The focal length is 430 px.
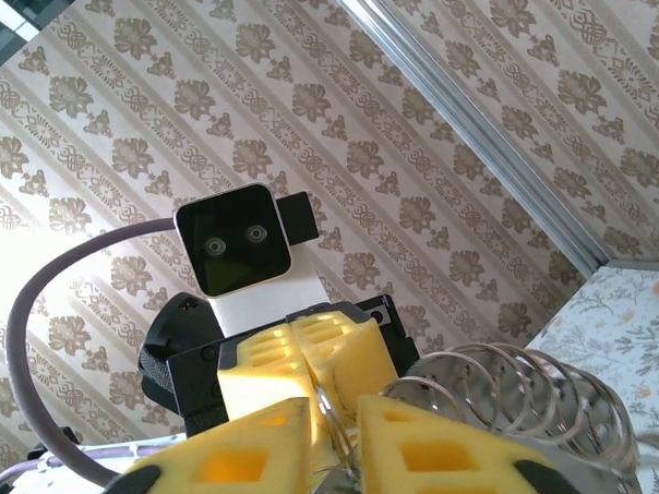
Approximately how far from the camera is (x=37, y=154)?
26.95 inches

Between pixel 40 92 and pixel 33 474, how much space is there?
1.961 feet

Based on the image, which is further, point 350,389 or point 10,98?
point 10,98

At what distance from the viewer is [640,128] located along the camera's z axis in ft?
1.695

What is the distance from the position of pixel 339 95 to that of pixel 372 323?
0.679 metres

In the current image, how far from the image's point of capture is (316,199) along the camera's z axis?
2.450ft

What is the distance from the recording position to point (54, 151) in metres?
0.688

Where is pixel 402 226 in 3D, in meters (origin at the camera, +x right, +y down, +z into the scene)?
(0.130, -0.037, 0.765)

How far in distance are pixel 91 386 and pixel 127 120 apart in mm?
449

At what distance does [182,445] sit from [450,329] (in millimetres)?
761

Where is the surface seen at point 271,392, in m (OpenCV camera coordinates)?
(-0.015, 0.037, 0.107)

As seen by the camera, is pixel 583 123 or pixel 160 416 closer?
pixel 583 123

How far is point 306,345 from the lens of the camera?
12.8cm

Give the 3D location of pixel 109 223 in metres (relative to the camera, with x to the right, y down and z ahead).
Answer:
(-0.365, -0.040, 0.704)

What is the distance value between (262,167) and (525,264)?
0.514 metres

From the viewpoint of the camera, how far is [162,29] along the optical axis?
2.313 ft

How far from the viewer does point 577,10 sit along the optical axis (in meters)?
0.467

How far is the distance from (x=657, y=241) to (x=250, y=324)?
708mm

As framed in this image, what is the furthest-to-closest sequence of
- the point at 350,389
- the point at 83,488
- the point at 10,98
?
the point at 10,98, the point at 83,488, the point at 350,389

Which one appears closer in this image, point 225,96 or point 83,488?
point 83,488

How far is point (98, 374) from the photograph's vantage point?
0.708m

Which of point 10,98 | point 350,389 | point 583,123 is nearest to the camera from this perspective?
point 350,389

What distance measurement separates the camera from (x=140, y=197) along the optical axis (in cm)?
70.9
